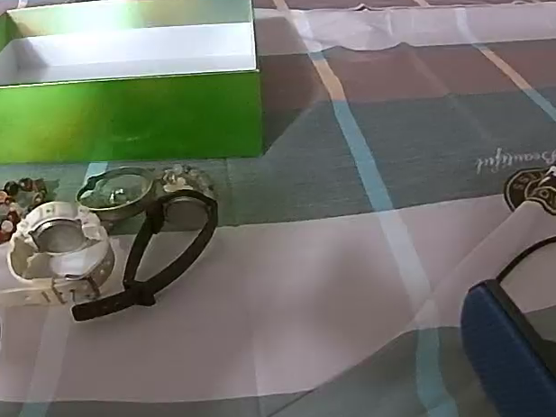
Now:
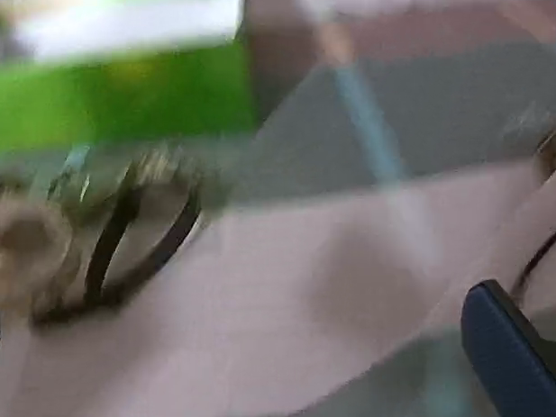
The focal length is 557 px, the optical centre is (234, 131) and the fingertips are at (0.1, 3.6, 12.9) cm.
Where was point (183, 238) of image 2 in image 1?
[204, 246]
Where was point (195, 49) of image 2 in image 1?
[211, 78]
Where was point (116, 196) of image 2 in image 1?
[143, 206]
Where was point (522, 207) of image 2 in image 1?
[491, 233]
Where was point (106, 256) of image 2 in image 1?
[137, 258]
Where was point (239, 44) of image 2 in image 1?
[252, 76]
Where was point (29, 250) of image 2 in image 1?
[67, 249]
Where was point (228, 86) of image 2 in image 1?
[240, 114]
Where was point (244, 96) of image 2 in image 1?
[255, 124]
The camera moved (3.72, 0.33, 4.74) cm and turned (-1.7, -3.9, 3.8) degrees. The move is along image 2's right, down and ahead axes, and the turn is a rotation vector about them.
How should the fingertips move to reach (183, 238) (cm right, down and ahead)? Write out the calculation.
Match in image 1: (204, 246)
Lens distortion: small
Without the rotation = (204, 246) rotated by (1.7, 3.9, -3.8) degrees = (249, 229)
Disparity in x = 249 - 183 = 66 px
Pixels from centre = 249 - 234 = 15 px
Depth = (focal length * move right - pixels from centre * move ahead) / disparity = (557 * 3.72 - 15 * 4.74) / 66 = (2072.04 - 71.1) / 66 = 2000.94 / 66 = 30.3 cm
Right of the camera = (x - centre x) * depth / focal length = (183 - 234) * 30.3 / 557 = -2.8 cm
Down from the camera = (y - centre y) * depth / focal length = (238 - 131) * 30.3 / 557 = 5.8 cm
Offset = (right, down, depth) - fingertips = (-2.8, 5.8, 30.3) - (0.1, 3.6, 12.9) = (-2.9, 2.2, 17.4) cm
Between the fingers? no
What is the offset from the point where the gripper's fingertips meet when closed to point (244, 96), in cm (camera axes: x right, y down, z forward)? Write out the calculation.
Match in image 1: (255, 124)
Lens distortion: small
Without the rotation = (255, 124) rotated by (1.7, 3.9, -3.8) degrees = (292, 105)
Disparity in x = 292 - 244 = 48 px
Pixels from centre = 292 - 234 = 58 px
Depth = (focal length * move right - pixels from centre * move ahead) / disparity = (557 * 3.72 - 58 * 4.74) / 48 = (2072.04 - 274.92) / 48 = 1797.12 / 48 = 37.4 cm
Right of the camera = (x - centre x) * depth / focal length = (244 - 234) * 37.4 / 557 = 0.7 cm
Down from the camera = (y - centre y) * depth / focal length = (96 - 131) * 37.4 / 557 = -2.4 cm
Offset = (right, down, depth) - fingertips = (0.7, -2.4, 37.4) - (0.1, 3.6, 12.9) = (0.6, -6.0, 24.5) cm
Between the fingers? no
